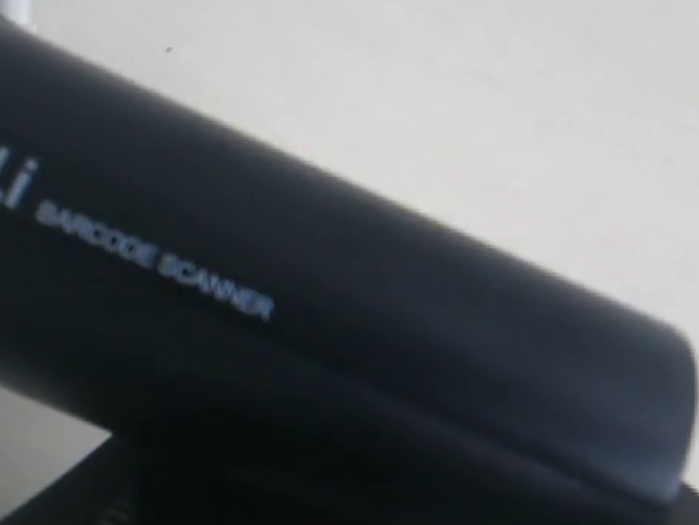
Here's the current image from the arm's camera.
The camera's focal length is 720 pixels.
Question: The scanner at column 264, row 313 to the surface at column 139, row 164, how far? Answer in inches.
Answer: ~0.9 inches

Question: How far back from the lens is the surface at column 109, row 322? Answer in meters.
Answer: Around 0.080 meters.

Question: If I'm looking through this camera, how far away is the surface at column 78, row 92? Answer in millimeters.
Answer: It's roughly 87 millimeters from the lens.

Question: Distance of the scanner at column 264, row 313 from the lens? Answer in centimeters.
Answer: Maybe 7.9 centimeters.

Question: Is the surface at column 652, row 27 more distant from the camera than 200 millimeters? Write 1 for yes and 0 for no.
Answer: 1

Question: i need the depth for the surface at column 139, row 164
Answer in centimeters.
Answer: 8.3 centimeters or so.

